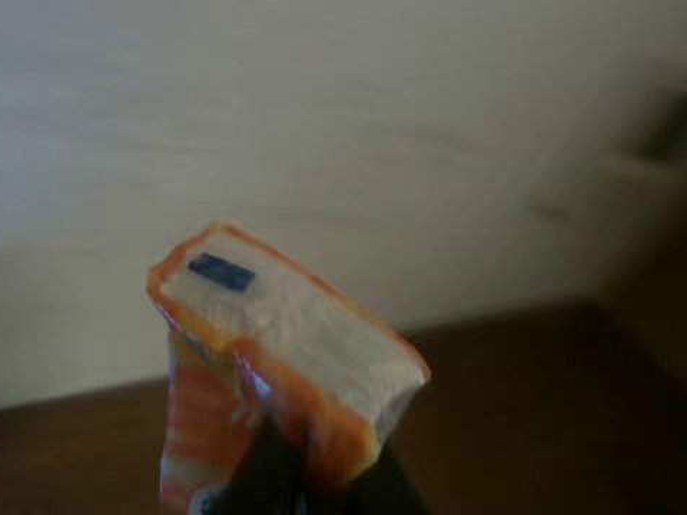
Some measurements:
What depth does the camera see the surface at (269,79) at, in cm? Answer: 20.1
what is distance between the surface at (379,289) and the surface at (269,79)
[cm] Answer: 19.3
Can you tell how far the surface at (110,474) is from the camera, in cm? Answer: 25.8
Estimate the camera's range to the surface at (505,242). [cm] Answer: 38.9
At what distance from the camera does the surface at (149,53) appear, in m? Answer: 0.172
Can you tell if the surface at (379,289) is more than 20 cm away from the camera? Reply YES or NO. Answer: YES
